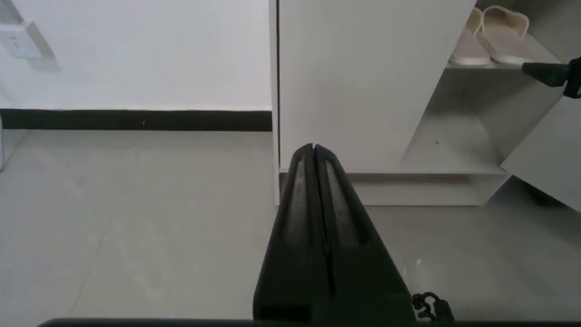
Q1. Is the surface at [172, 292] more distant from the camera than 1 metre?
A1. No

Q2. Estimate the depth separation of the surface at [455, 186] relative to the surface at [239, 306]. [m] Answer in a sentence.
A2. The distance from the camera to the surface at [455, 186] exceeds that to the surface at [239, 306] by 0.134 metres.

Q3. Is the distance from the camera to the surface at [570, 115] greater than the distance to the surface at [520, 81]?
A3. No

Q4. Give me the depth of the surface at [212, 272]. [m] Answer in a sentence.
A4. The range from the camera to the surface at [212, 272] is 0.546 metres.

Q5. What is the distance between the camera and the surface at [248, 187] in m? Answer in a sentence.
A5. The estimated depth of the surface at [248, 187] from the camera is 0.660 metres.

